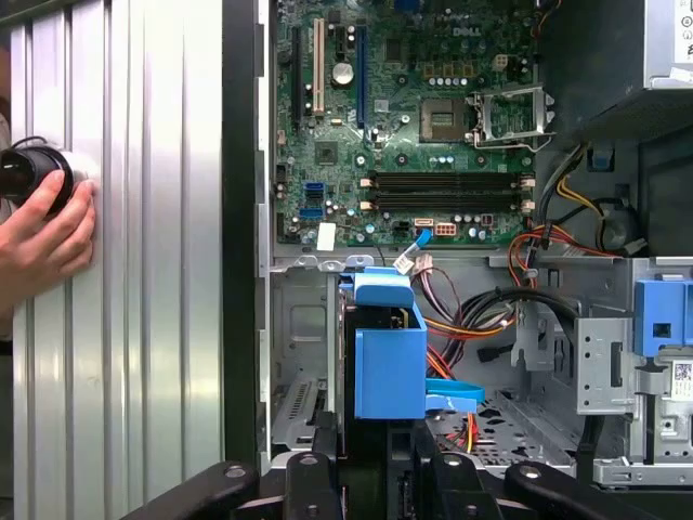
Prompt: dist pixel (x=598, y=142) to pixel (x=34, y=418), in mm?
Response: 624 millimetres.

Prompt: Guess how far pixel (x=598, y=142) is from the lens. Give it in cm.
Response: 40.8 centimetres.

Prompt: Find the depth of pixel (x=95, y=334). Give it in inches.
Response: 16.9 inches.

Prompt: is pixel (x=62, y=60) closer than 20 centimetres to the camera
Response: No.

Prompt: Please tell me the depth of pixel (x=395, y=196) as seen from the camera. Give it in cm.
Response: 40.0 centimetres.

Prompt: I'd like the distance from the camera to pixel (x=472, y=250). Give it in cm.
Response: 41.5 centimetres.

